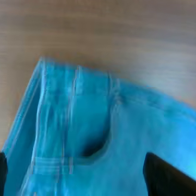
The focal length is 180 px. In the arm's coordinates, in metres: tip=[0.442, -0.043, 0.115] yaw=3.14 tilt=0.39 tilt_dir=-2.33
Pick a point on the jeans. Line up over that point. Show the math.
Jeans: pixel (82, 120)
Where the gripper would land: (49, 110)
Offset right in the image ≈ 0.041 m
Offset up in the image ≈ -0.015 m
Image right, in the arm's axes = (cos(yaw), sin(yaw)) = (cos(3.14), sin(3.14)) = (-1.000, 0.002)
Image up, in the arm's axes = (-sin(yaw), cos(yaw)) = (-0.002, -1.000)
Move = offset right × image right + offset up × image up = 0.041 × (-1.000, 0.002) + (-0.015) × (-0.002, -1.000) = (-0.041, 0.015) m
Target = tip + move = (0.442, -0.043) + (-0.041, 0.015) = (0.401, -0.028) m
Length of the move = √((-0.041)² + 0.015²) = 0.044 m
Lined up already (within 0.02 m)? 0.044 ≥ 0.02, so no
